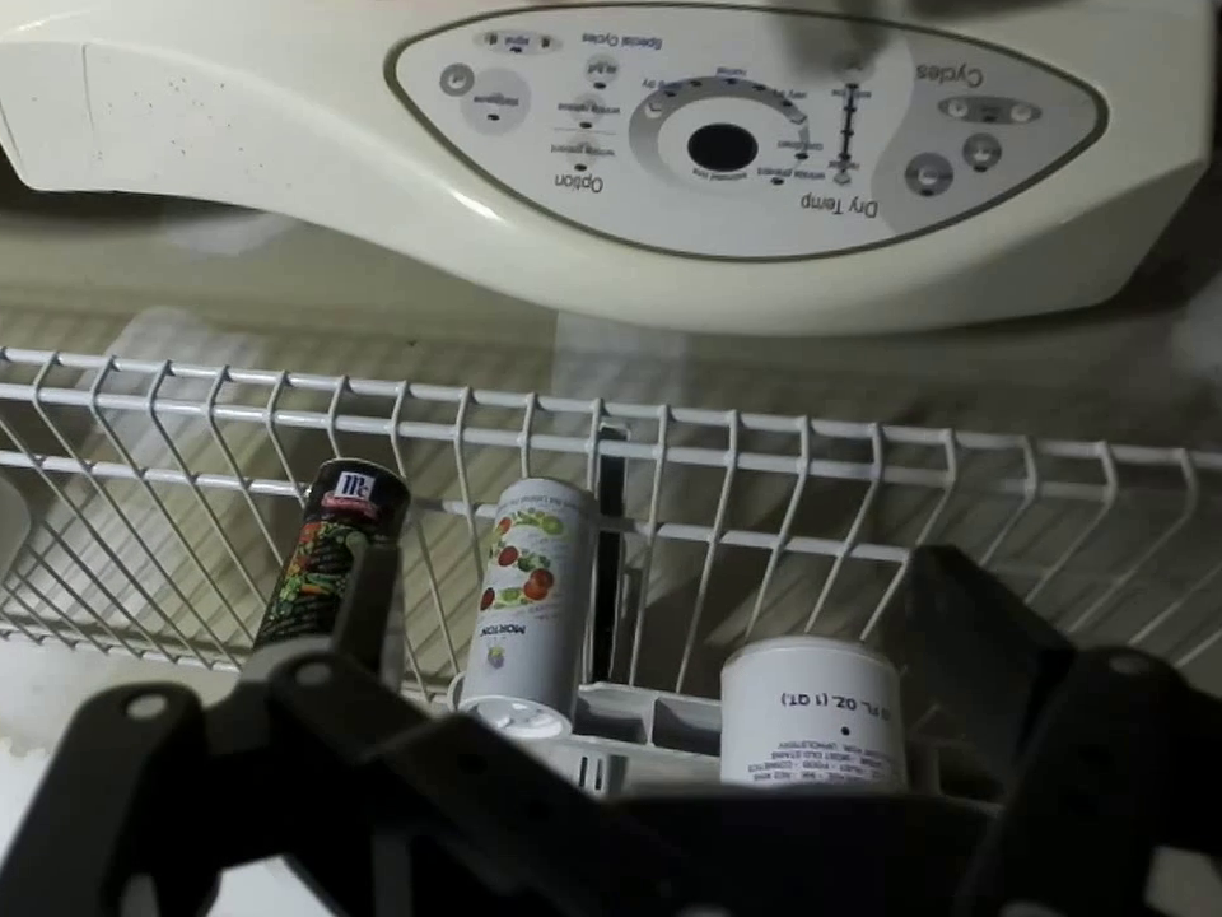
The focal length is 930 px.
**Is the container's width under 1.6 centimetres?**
No

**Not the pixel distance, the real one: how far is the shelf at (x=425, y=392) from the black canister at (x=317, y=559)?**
7.7 centimetres

